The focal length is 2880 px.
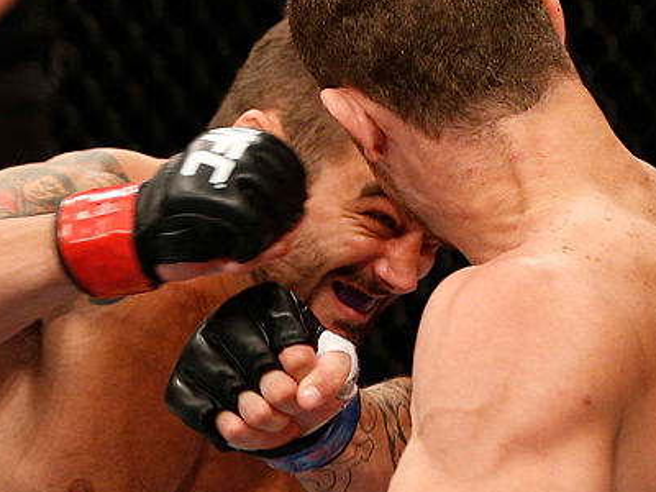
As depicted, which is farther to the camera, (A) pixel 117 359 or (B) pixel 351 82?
(A) pixel 117 359

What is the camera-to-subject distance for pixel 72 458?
242 cm

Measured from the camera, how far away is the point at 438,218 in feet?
6.31

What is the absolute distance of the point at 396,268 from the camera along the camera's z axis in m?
2.60

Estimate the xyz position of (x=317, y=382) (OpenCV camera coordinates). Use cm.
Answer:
(-1, 10, 212)

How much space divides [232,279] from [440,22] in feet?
2.89

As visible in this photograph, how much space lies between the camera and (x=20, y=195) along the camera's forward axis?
7.83 feet

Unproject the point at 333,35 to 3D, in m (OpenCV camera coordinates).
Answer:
(0.00, -0.14, 1.90)

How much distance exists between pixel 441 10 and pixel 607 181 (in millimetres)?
150

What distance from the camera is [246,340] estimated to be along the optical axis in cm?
219

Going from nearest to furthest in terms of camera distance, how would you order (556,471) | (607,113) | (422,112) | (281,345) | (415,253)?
(556,471)
(422,112)
(281,345)
(415,253)
(607,113)

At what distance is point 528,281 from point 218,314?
647mm

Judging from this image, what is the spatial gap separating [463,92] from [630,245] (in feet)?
0.56

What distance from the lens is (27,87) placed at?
4.29 m

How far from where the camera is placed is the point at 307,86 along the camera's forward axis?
2636 mm

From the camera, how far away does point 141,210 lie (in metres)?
2.06

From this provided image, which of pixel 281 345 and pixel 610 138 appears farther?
pixel 281 345

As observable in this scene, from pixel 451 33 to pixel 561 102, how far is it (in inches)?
3.5

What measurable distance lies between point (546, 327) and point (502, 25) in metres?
0.29

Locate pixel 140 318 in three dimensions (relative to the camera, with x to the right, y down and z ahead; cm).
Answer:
(-16, 6, 248)

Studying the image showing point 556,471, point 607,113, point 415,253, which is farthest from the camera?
point 607,113

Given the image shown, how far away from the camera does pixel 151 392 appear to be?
2487 mm
